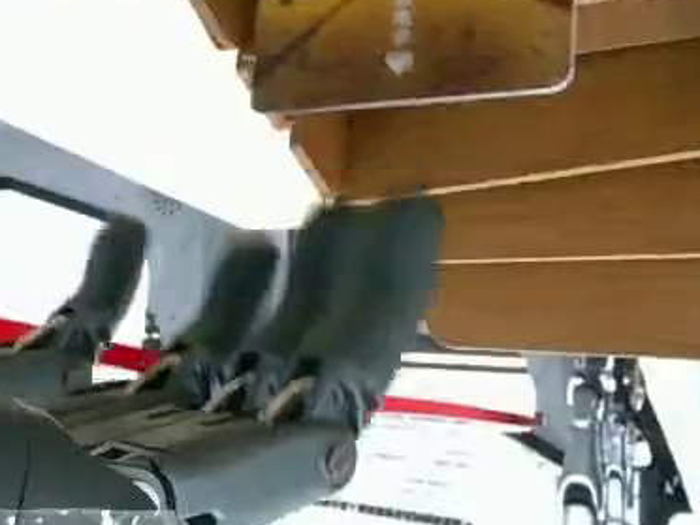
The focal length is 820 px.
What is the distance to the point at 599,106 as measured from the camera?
6.96 inches

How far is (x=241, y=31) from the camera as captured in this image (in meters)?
0.165

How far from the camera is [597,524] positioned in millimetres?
2041

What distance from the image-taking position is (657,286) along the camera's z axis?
0.215 m

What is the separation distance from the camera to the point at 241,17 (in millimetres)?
164

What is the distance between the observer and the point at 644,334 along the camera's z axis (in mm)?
215

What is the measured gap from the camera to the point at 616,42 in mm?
171

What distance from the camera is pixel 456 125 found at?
0.193 meters

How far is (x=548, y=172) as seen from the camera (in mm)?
179
